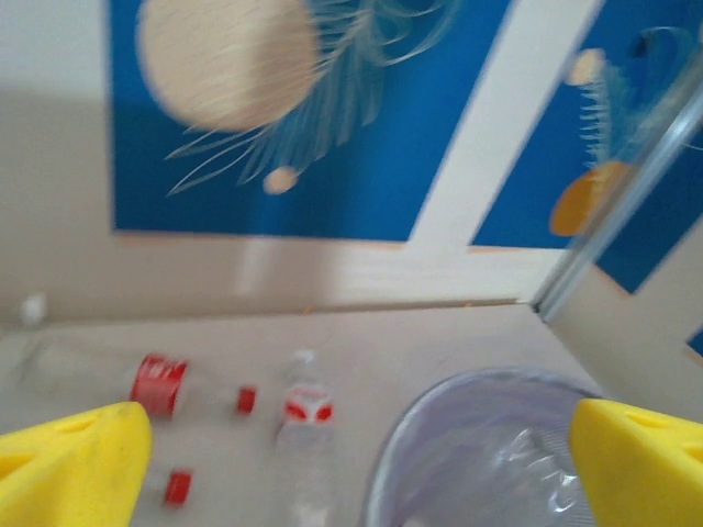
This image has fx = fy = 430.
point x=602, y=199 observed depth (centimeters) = 79
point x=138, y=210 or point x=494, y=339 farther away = point x=494, y=339
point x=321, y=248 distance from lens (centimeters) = 63
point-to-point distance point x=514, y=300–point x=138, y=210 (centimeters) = 73
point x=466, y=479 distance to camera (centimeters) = 31
